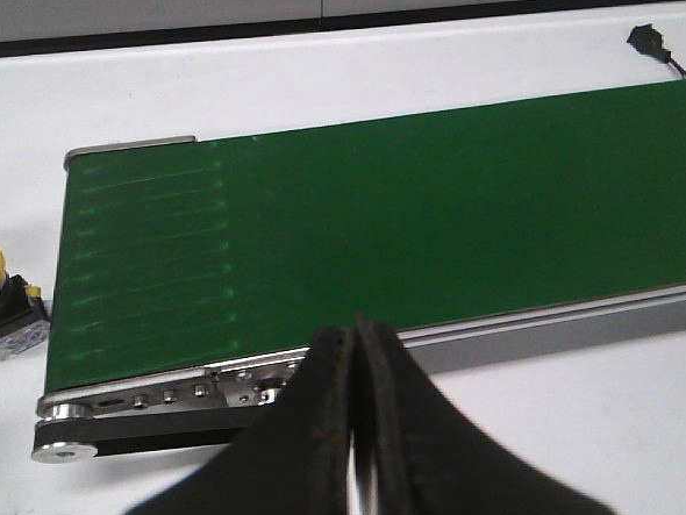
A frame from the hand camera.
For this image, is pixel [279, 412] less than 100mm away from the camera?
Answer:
yep
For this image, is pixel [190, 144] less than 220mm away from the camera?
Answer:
nope
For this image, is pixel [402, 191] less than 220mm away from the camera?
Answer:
nope
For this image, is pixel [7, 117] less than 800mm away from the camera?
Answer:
yep
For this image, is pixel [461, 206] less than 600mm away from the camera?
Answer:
yep
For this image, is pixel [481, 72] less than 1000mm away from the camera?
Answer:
yep
